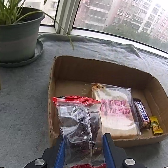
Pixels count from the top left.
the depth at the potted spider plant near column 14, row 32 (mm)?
228 mm.
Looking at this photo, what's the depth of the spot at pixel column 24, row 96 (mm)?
245 mm.
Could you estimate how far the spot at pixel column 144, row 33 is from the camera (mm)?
569 mm.
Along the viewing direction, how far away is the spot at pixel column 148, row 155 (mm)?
221 mm.
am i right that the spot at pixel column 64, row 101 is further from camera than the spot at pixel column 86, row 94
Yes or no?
No.
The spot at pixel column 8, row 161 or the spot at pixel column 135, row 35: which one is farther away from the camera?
The spot at pixel column 135, row 35.
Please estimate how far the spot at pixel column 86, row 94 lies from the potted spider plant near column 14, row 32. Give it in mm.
202 mm.
